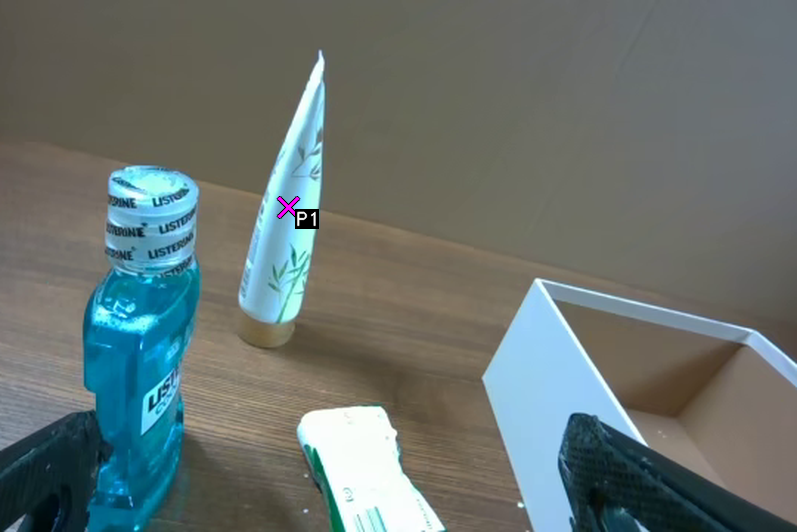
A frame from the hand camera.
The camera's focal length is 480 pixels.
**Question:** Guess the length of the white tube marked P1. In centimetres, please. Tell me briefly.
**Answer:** Probably 19.8 centimetres.

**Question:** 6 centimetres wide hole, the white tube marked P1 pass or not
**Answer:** Yes

